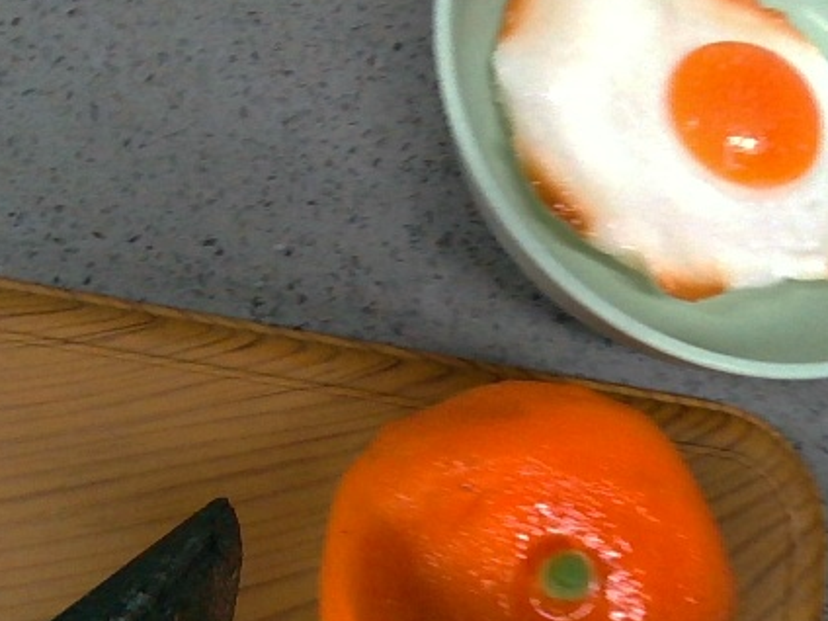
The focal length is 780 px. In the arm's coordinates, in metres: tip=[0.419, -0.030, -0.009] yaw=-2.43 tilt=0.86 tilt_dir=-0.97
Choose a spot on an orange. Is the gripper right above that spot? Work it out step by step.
Orange: at (526, 584)
Spot straight below the gripper: (544, 544)
Gap right in the picture ≈ -0.002 m
Gap up in the picture ≈ -0.006 m
Picture right, in the arm's axes = (cos(yaw), sin(yaw)) = (cos(-2.43), sin(-2.43)) = (-0.757, -0.653)
Picture up, in the arm's axes = (-sin(yaw), cos(yaw)) = (0.653, -0.757)
Move = gap right × picture right + gap up × picture up = -0.002 × (-0.757, -0.653) + (-0.006) × (0.653, -0.757) = (-0.002, 0.006) m
Goal = tip + move = (0.419, -0.030) + (-0.002, 0.006) = (0.417, -0.024) m
Distance to move = √((-0.002)² + 0.006²) = 0.006 m
Lined up (within 0.02 m)? 0.006 < 0.02, so yes
